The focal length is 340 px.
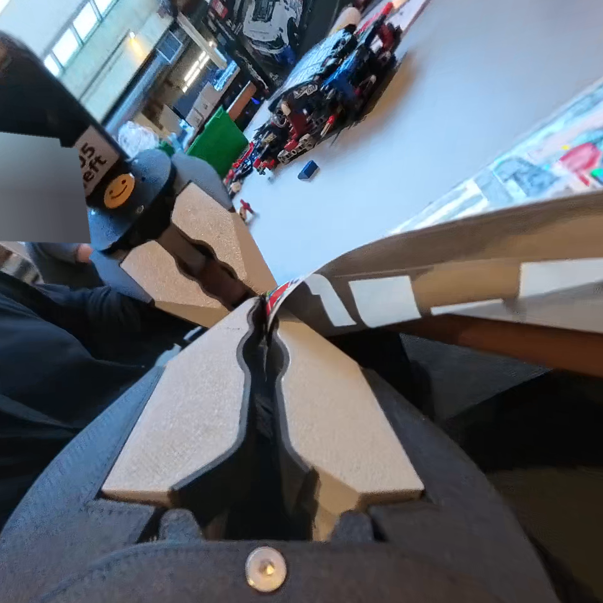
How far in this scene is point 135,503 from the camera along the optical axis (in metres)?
0.056

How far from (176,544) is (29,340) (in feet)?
0.983

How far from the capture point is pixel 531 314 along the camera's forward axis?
0.395 ft

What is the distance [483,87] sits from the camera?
247 millimetres

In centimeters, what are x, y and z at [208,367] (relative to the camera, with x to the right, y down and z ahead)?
(-2.7, 1.9, 9.2)

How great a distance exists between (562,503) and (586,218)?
85mm

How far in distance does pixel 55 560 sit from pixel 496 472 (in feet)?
0.420

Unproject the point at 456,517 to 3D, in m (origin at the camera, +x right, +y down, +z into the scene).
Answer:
(0.027, 0.039, 0.060)

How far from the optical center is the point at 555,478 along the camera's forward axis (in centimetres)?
11.1

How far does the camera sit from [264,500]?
179 mm

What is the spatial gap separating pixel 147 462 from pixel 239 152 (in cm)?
96.3

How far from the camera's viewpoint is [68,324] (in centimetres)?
35.5

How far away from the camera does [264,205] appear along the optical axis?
469mm

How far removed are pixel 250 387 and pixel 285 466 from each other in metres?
0.022

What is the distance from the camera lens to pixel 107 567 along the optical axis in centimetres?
4.3

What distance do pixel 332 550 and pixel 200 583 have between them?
0.020 metres

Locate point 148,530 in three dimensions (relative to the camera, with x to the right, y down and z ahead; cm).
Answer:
(-2.7, 4.0, 5.2)

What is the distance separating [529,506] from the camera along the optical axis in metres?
0.109
